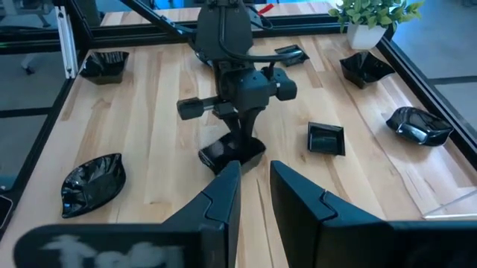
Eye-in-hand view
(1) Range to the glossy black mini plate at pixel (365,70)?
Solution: 52.3cm
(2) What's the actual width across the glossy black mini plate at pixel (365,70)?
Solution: 8.1cm
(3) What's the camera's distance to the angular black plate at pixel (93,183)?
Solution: 34.7cm
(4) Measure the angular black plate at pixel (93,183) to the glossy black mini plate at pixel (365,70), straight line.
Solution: 55.6cm
